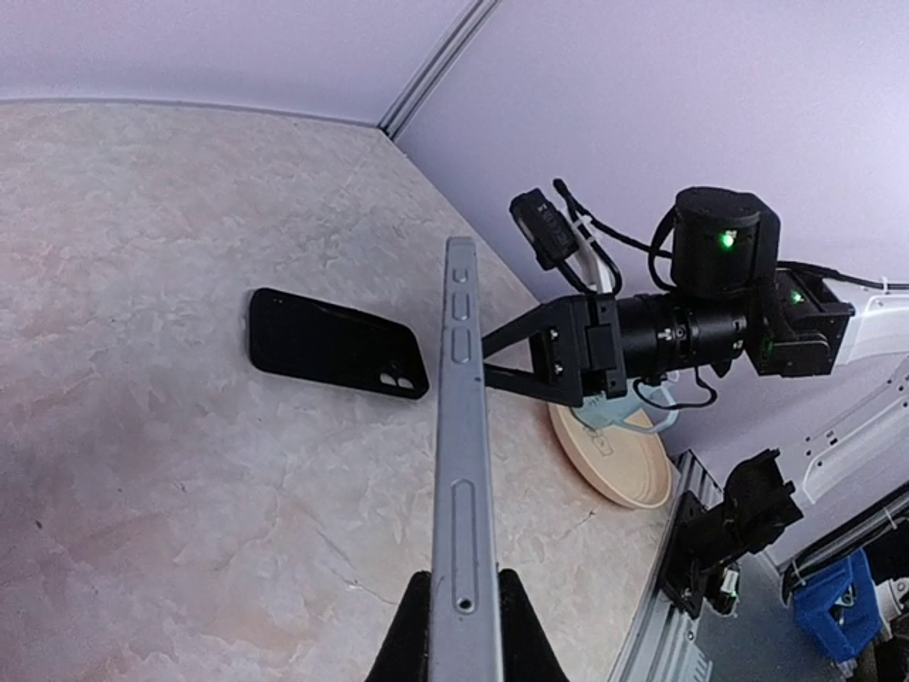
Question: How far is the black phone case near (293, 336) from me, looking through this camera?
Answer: 0.363 metres.

